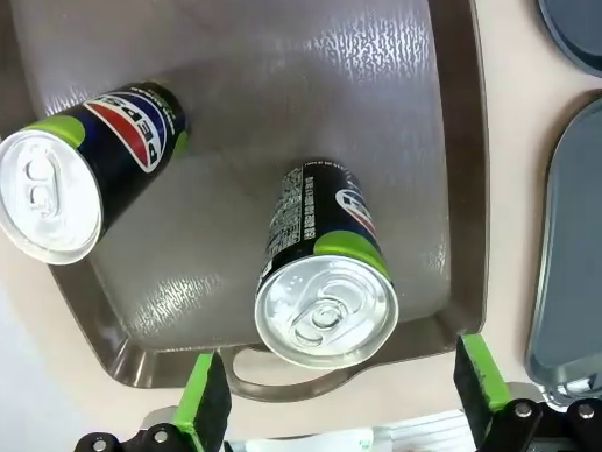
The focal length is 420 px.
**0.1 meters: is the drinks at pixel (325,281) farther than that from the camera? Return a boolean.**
true

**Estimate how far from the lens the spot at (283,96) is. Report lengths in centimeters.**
Around 23.1 centimeters.

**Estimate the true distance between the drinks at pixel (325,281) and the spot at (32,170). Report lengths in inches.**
Close to 4.3 inches.

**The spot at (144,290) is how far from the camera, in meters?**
The spot at (144,290) sits about 0.292 meters away.

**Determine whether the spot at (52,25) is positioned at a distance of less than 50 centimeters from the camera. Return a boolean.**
true

